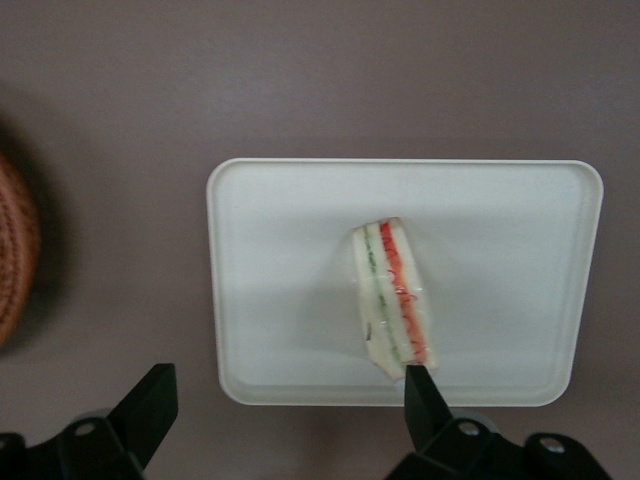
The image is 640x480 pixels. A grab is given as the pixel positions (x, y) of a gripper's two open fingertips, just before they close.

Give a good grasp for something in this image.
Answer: [[349, 339], [449, 318]]

